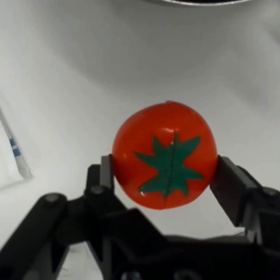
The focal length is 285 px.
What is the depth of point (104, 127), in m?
0.339
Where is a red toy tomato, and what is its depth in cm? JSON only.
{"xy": [167, 117], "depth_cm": 14.1}
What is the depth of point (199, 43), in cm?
29.9
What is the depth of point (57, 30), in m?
0.300
